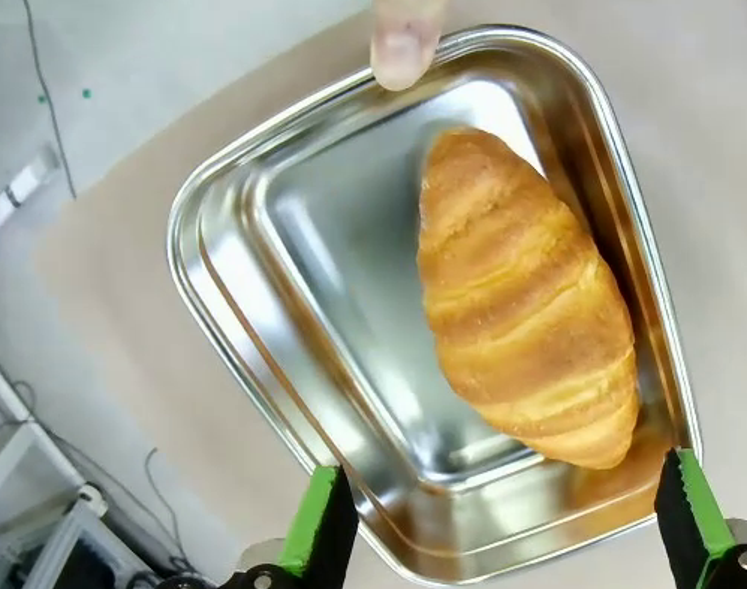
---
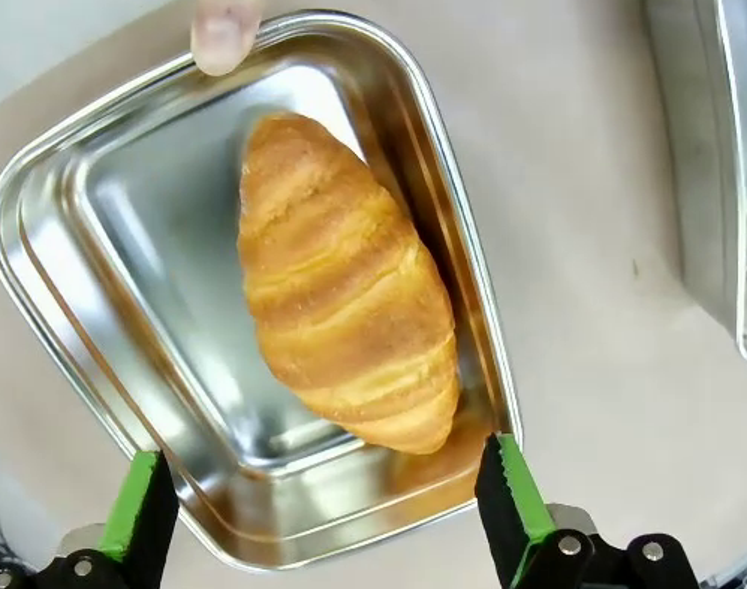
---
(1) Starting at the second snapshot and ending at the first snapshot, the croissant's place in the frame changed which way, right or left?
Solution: Right.
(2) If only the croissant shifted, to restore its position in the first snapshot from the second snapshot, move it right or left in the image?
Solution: Right.
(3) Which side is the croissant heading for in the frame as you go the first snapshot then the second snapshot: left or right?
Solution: Left.
